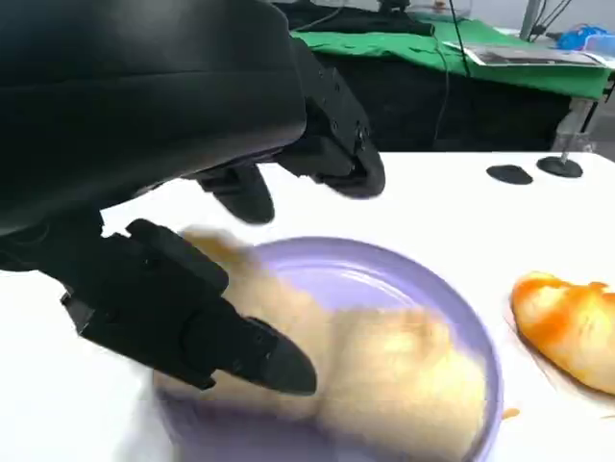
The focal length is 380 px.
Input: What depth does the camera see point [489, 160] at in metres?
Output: around 0.539 metres
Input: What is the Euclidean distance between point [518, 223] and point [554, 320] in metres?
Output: around 0.176 metres
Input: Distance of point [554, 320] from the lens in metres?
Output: around 0.240 metres
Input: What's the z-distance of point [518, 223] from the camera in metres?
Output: around 0.392 metres
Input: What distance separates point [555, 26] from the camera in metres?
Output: around 1.621 metres
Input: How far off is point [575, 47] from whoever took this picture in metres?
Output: around 1.048 metres
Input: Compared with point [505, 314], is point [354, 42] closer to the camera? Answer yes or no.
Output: no
